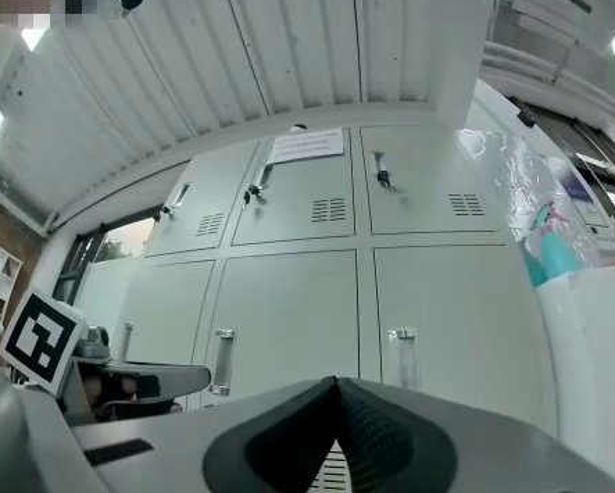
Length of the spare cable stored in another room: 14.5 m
**Question:** What depth does the camera see the surface at (347,178) at?
**Answer:** ~0.485 metres

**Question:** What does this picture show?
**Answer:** A wide-angle view looks up past a gripper at a bank of pale metal lockers beneath a ribbed white ceiling.

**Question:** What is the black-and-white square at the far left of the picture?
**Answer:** It is a printed square marker with a blocky black-and-white pattern.

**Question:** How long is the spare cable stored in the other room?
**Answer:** 14.5 m

**Question:** Tell me how far into the scene the lockers at (290,311) sits, measured from the camera.
**Answer:** ~0.338 metres

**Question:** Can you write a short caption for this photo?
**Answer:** A gripper faces a wall of closed metal lockers.

